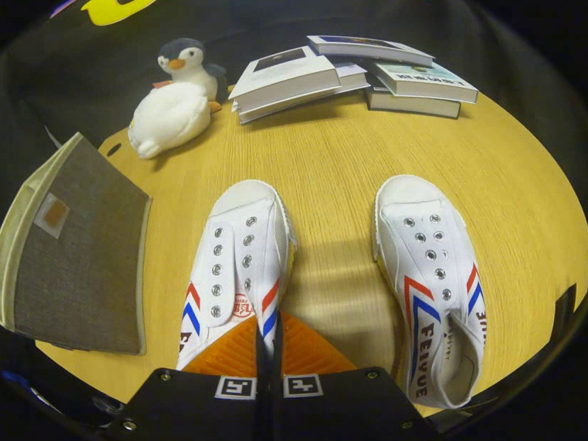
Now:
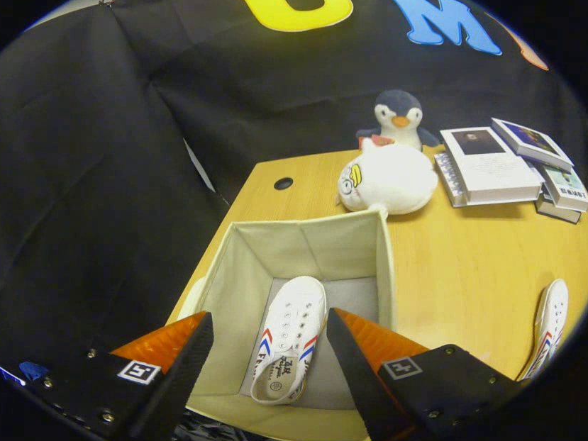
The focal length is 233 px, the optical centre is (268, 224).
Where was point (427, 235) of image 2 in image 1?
[202, 158]
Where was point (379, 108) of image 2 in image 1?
[159, 59]
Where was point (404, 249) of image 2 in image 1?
[172, 180]
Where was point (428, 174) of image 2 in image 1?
[195, 99]
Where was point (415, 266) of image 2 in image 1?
[180, 192]
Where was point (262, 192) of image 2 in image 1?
hidden
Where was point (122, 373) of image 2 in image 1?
on the gripper
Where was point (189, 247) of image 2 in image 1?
hidden
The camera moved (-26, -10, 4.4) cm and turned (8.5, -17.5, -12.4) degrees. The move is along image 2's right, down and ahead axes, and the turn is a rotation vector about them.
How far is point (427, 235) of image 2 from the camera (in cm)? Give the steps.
Same point in image 1: (202, 158)
Lens distortion: too large to triangulate
Depth ≈ 35.0 cm
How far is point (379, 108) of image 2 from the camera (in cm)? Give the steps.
Same point in image 1: (159, 59)
Lens distortion: too large to triangulate
Depth ≈ 39.4 cm
